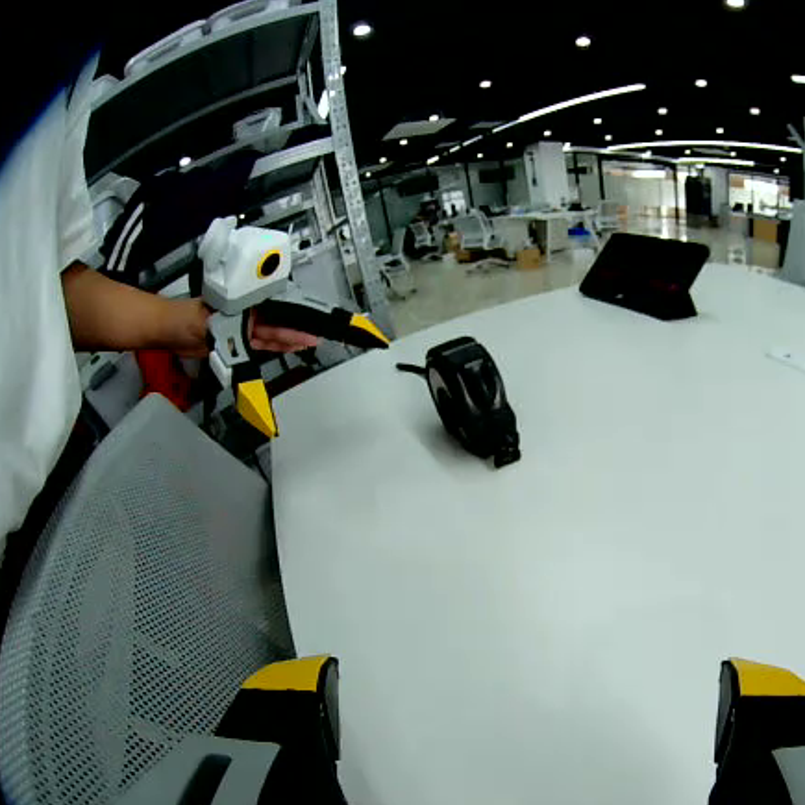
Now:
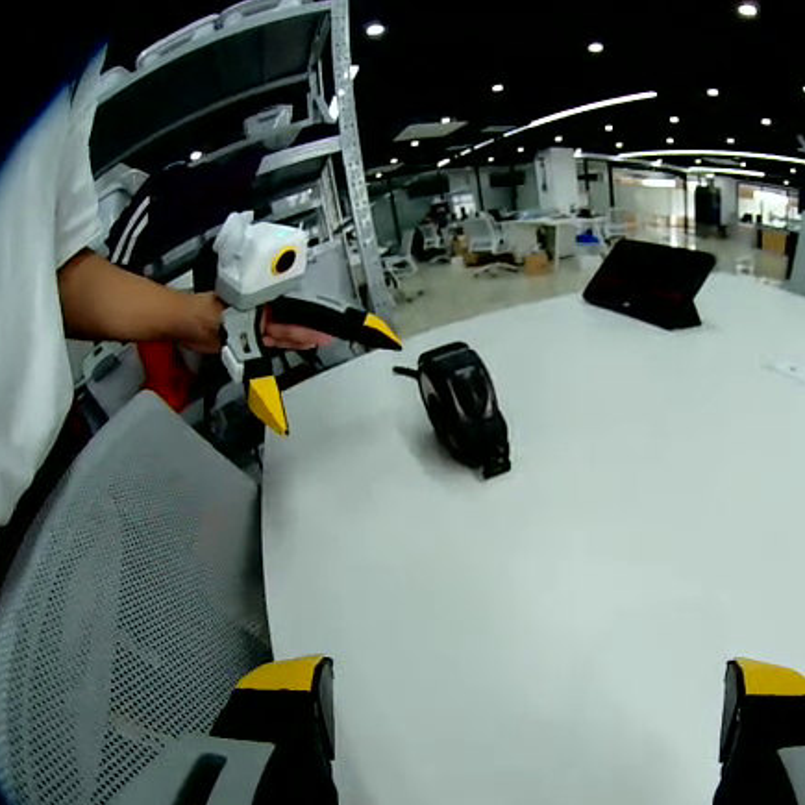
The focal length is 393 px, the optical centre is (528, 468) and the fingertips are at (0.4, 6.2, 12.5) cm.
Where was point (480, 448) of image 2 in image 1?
[489, 439]
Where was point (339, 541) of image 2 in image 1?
[353, 535]
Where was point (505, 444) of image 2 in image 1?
[515, 434]
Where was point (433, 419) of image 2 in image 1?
[442, 412]
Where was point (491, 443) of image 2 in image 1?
[500, 433]
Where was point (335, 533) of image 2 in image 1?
[349, 528]
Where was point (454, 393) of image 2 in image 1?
[464, 386]
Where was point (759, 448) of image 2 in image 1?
[759, 434]
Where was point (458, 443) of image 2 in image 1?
[467, 434]
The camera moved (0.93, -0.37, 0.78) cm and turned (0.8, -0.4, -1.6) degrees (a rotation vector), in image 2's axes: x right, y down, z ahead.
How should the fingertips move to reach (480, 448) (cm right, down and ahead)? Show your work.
Same point in image 1: (489, 439)
Lens distortion: small
With the camera's turn undone = (489, 439) rotated by (-0.8, 0.4, 1.6) degrees = (493, 443)
Parallax in x = 493 - 480 = 13 px
Pixels from centre = 493 - 528 = -35 px
Depth = (focal length × move right - pixels from centre × move ahead) / parallax = (393 × 0.93 - (-35) × 0.78) / 13 = (365.49 - (-27.3)) / 13 = 392.79 / 13 = 30.2 cm
Right of the camera = (x - centre x) × depth / focal length = (480 - 528) × 30.2 / 393 = -3.7 cm
Down from the camera = (y - centre y) × depth / focal length = (448 - 468) × 30.2 / 393 = -1.5 cm
Offset = (right, down, depth) - fingertips = (-3.7, -1.5, 30.2) - (0.4, 6.2, 12.5) = (-4.1, -7.7, 17.7) cm
If I closed now, would that point be between the fingertips? no
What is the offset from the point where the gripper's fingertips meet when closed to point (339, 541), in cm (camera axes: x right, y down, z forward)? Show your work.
Same point in image 1: (353, 535)
Lens distortion: too large to triangulate
Depth ≈ 25.4 cm
Right of the camera ≈ -13.5 cm
Down from the camera ≈ 5.2 cm
Offset = (right, down, depth) - fingertips = (-13.5, 5.2, 25.4) - (0.4, 6.2, 12.5) = (-13.9, -1.0, 12.9) cm
If I closed now, would that point be between the fingertips? no
